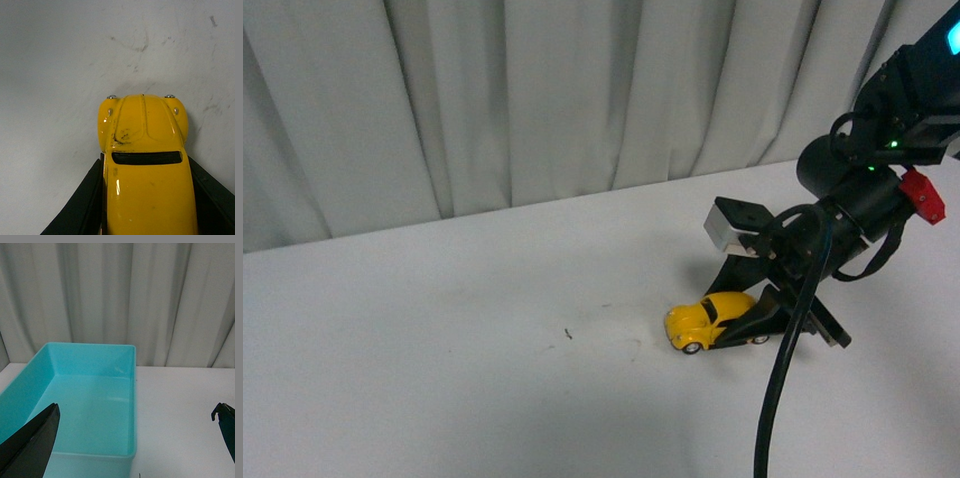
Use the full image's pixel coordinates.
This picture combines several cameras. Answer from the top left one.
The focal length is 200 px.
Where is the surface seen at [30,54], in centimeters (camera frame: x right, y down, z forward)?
(-6.2, -4.5, 13.9)

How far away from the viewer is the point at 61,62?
0.452ft

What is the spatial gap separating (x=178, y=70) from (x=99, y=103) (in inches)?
2.31

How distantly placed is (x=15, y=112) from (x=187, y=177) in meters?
0.11

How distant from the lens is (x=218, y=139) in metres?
0.12

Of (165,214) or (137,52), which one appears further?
(137,52)

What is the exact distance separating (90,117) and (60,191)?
47 millimetres

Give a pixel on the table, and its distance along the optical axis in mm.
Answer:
(35, 98), 129 mm

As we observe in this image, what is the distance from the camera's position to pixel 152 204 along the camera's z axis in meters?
0.07

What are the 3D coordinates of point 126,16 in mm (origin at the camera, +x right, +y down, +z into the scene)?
(7, -77, 149)

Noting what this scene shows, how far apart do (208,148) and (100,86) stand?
0.256ft

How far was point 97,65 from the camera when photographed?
5.34 inches

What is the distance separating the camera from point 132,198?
7.4 centimetres

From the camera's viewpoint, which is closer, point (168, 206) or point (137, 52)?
point (168, 206)

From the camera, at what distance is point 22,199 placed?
11.0 cm

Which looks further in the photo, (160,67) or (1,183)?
(160,67)

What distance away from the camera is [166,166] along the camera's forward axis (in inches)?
3.15

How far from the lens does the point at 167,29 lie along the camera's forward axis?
144 mm
